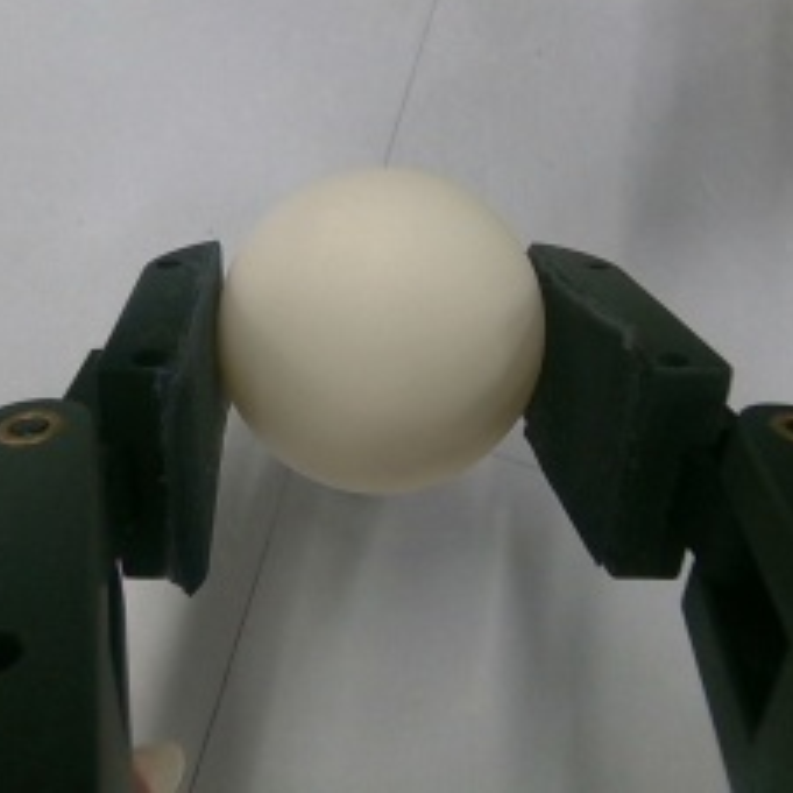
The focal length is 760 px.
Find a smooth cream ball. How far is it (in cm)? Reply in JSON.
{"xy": [379, 323], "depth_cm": 7.1}
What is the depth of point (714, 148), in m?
0.17
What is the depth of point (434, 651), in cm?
11.8
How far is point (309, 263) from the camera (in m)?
0.07
